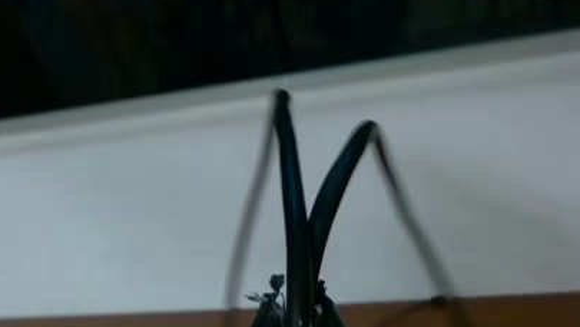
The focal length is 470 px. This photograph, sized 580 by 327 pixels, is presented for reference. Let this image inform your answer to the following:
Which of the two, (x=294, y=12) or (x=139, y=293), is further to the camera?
(x=139, y=293)

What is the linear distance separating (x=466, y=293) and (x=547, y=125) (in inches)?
11.57

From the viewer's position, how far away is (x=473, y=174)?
0.55 meters

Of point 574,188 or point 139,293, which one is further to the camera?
point 139,293

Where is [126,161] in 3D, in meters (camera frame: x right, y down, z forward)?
(-0.207, -0.003, 0.590)

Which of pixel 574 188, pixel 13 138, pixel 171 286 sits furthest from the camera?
pixel 171 286

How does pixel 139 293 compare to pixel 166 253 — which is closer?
pixel 166 253

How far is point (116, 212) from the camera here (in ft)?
2.13

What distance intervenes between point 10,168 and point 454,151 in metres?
0.57

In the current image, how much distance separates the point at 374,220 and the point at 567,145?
0.24m

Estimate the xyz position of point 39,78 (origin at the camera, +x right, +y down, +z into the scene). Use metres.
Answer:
(-0.367, -0.125, 0.678)

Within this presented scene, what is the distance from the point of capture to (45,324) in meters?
0.83

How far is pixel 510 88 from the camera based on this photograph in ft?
1.59

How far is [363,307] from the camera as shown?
2.375ft

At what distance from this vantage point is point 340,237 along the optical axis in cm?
63.4

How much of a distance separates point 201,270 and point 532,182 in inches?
18.63

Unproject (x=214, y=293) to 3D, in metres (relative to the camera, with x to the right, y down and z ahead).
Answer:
(-0.121, 0.207, 0.738)

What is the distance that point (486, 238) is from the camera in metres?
0.61

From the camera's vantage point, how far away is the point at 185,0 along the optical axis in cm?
63.6

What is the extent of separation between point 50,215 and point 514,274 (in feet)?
2.19

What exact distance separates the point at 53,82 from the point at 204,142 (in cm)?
28.7

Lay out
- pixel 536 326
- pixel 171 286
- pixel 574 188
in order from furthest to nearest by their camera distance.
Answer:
pixel 171 286 → pixel 536 326 → pixel 574 188

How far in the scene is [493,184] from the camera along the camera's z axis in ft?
1.82
